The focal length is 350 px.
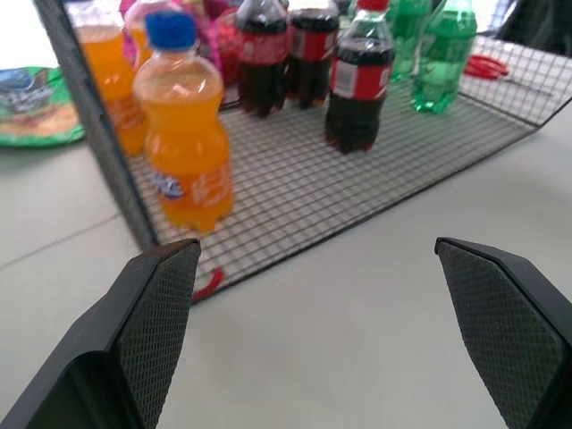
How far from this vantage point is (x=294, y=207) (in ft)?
1.053

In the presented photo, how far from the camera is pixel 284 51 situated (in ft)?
1.282

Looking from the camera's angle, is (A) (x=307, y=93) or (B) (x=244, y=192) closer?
(B) (x=244, y=192)

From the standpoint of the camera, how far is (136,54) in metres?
0.327

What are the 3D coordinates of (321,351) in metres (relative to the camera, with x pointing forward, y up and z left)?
(0.223, -0.085, -0.023)

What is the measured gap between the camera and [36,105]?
0.419 m

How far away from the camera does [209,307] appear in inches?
9.57

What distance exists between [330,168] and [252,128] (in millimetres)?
115

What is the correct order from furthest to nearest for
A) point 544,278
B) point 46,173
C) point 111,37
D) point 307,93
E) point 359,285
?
point 307,93, point 46,173, point 111,37, point 359,285, point 544,278

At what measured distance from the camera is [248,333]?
0.230 metres

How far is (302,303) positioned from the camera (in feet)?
0.816

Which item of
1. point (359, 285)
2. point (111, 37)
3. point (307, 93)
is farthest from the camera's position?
point (307, 93)

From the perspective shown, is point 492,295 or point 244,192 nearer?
point 492,295

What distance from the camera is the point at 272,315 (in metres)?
0.241

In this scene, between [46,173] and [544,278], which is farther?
[46,173]

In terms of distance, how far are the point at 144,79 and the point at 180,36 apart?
35 millimetres

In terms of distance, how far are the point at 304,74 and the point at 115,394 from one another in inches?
16.56

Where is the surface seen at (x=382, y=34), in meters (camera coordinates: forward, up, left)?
(0.318, 0.168, -0.089)

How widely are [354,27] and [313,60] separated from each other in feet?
0.318

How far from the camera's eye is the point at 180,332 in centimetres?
8.7

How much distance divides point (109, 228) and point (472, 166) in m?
0.368

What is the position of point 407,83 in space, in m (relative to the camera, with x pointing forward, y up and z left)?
(0.542, 0.208, -0.189)

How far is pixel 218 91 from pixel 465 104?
0.415 meters
